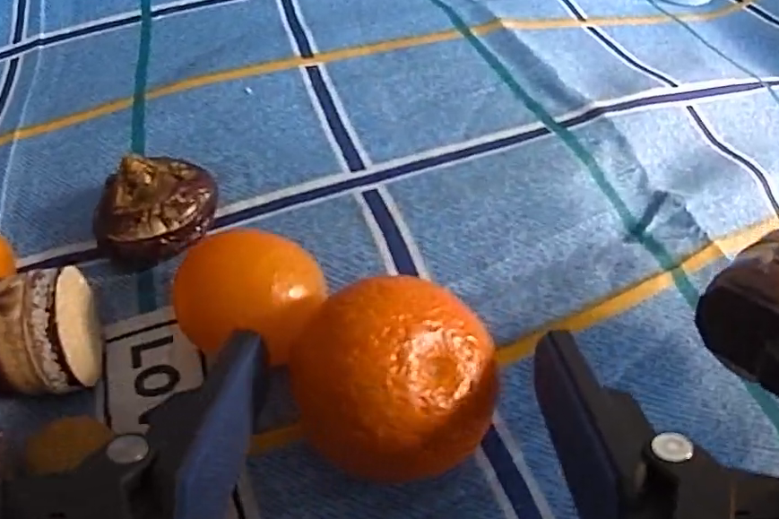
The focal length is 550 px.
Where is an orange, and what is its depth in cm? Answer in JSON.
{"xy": [394, 363], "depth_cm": 10.1}
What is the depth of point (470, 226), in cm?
17.5
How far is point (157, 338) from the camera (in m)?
0.142
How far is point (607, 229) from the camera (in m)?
0.174
